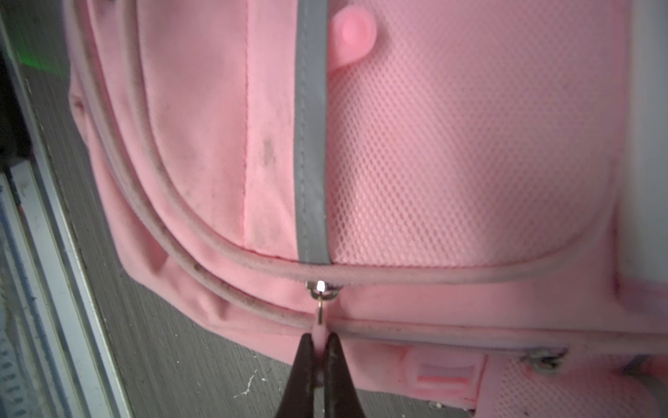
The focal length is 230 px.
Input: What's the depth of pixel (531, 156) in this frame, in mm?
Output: 66 mm.
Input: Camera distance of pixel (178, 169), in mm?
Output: 77 mm.
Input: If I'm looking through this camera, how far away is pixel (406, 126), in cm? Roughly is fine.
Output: 7 cm.
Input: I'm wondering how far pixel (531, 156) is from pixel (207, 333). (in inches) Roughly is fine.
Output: 9 in.
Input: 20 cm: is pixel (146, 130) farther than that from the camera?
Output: No.
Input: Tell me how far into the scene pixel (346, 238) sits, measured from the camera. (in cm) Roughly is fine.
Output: 7 cm.
